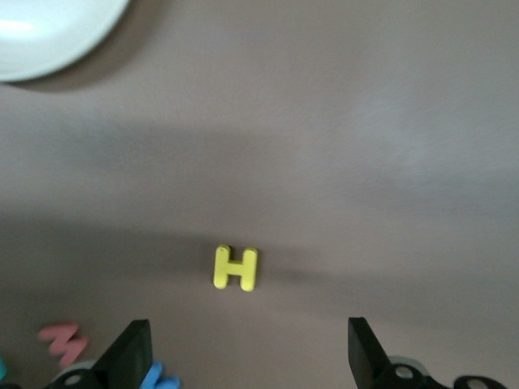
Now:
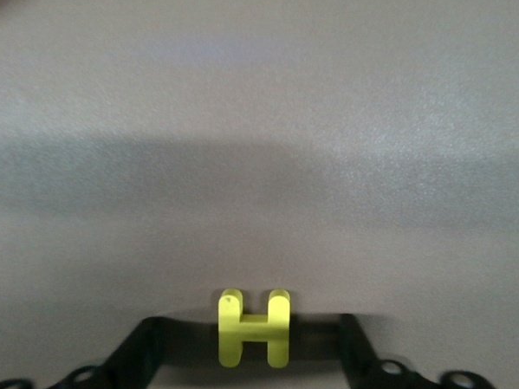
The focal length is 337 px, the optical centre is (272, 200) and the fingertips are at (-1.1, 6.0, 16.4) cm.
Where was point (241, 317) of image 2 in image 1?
[229, 261]
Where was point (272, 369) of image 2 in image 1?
[245, 291]
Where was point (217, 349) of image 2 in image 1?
[213, 276]
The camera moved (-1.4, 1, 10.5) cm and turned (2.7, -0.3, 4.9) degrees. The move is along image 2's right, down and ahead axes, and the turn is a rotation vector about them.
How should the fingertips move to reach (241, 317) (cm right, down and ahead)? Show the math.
In image 1: (229, 261)
Lens distortion: small
Corrected for the turn = (229, 261) rotated by (-2.7, 0.3, -4.9) degrees = (236, 281)
Parallax in y = 281 - 317 = -36 px
Pixels from centre = 281 - 200 = 81 px
Depth = (focal length * move down - pixels from centre * move ahead) / parallax = (337 * 1 - 81 * 10.5) / (-36) = (337 - 850.5) / (-36) = -513.5 / (-36) = 14.3 cm
Right of the camera = (x - centre x) * depth / focal length = (241 - 272) * 14.3 / 337 = -1.3 cm
Down from the camera = (y - centre y) * depth / focal length = (317 - 200) * 14.3 / 337 = 5.0 cm
From the fingertips = (right, down, depth) - fingertips = (-1.3, 5.0, 14.3) - (-1.1, 6.0, 16.4) = (-0.2, -1.0, -2.1) cm
Would closing now pinch that exact spot? maybe
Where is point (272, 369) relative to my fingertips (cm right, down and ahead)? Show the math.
In image 1: (245, 291)
Lens distortion: small
Corrected for the turn = (245, 291) rotated by (-2.7, 0.3, -4.9) degrees = (255, 310)
Parallax in y = 310 - 369 = -59 px
Pixels from centre = 310 - 200 = 110 px
Depth = (focal length * move down - pixels from centre * move ahead) / parallax = (337 * 1 - 110 * 10.5) / (-59) = (337 - 1155) / (-59) = -818 / (-59) = 13.9 cm
Right of the camera = (x - centre x) * depth / focal length = (272 - 272) * 13.9 / 337 = 0.0 cm
Down from the camera = (y - centre y) * depth / focal length = (369 - 200) * 13.9 / 337 = 7.0 cm
From the fingertips = (right, down, depth) - fingertips = (0.0, 7.0, 13.9) - (-1.1, 6.0, 16.4) = (1.1, 1.0, -2.5) cm
Would closing now pinch that exact spot? maybe
